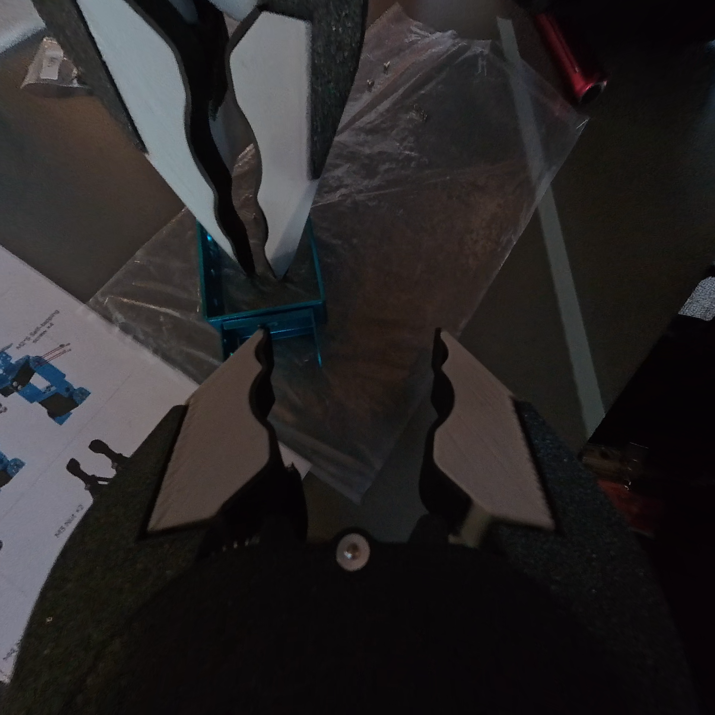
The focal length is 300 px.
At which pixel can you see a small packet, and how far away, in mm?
(50, 66), 197 mm

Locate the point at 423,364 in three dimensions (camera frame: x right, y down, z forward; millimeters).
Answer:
(35, 3, 161)

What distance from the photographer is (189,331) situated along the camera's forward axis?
0.159m

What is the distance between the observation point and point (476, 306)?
171 millimetres

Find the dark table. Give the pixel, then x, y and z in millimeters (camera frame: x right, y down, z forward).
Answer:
[69,193], at (-171, -97, 178)

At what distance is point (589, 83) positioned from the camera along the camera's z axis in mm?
201

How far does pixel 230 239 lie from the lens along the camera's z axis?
0.137 m

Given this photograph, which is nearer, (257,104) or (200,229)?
(257,104)

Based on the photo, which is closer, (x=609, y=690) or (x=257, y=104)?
(x=609, y=690)

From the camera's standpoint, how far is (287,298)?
166mm

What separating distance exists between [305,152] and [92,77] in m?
0.069

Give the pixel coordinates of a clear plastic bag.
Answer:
(406, 216)

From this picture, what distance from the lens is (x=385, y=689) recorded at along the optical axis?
3.8 cm

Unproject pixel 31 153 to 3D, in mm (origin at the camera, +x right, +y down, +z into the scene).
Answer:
(-200, -125, 184)

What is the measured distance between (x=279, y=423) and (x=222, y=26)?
0.156 m

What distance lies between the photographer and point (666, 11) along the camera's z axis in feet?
0.711

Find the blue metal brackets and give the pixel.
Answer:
[267,305]

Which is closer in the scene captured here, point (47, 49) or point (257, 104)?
point (257, 104)

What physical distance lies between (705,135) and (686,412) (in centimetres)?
19.7

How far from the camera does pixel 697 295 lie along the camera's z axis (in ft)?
3.384

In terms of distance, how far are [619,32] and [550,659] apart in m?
0.404
